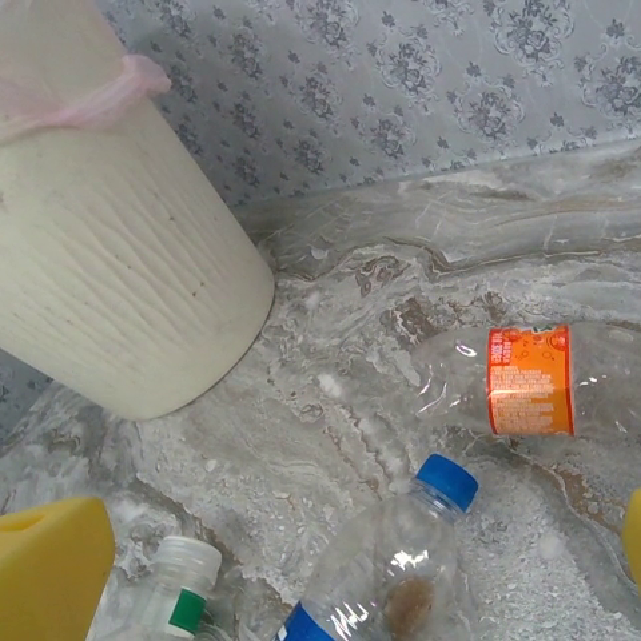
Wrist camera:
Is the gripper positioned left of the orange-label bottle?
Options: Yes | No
Yes
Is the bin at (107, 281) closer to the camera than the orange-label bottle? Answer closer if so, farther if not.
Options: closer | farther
farther
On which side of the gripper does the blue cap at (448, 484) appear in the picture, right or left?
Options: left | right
right
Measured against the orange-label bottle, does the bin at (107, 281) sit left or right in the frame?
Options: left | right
left
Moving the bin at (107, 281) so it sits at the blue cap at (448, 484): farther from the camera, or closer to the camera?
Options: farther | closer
closer
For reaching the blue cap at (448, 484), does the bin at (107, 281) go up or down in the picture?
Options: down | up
down
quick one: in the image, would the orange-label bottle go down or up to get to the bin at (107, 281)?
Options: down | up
up
